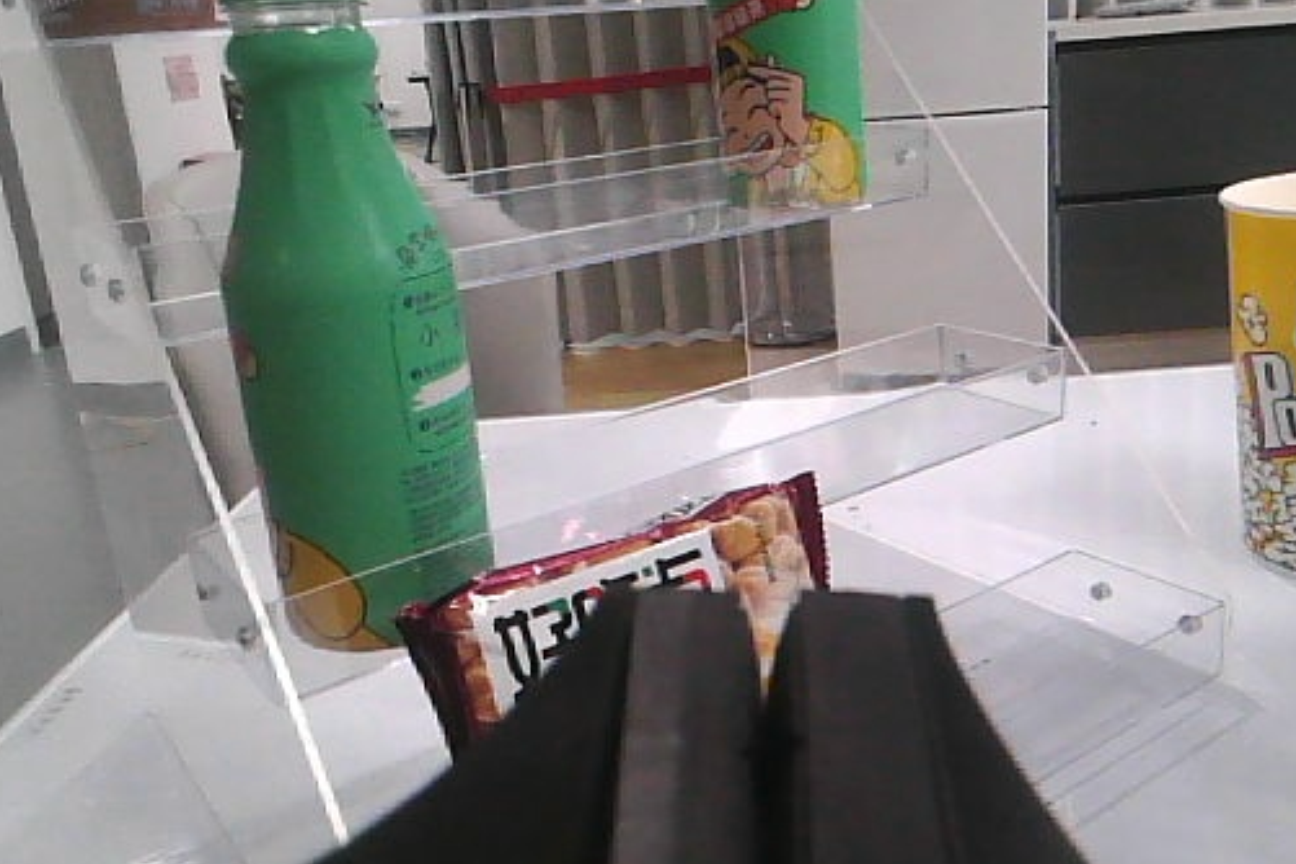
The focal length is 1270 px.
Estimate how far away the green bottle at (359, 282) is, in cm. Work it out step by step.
Real size ≈ 6.2 cm
Endpoints: (227, 307), (451, 265)
Size in pixels = √((451 - 227)² + (307 - 265)²) = 228 px
Depth = focal length · real size / size in pixels = 1270 · 6.2 / 228 = 34.5 cm
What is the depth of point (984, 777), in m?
0.089
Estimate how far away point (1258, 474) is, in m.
0.612
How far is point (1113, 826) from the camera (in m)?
0.440
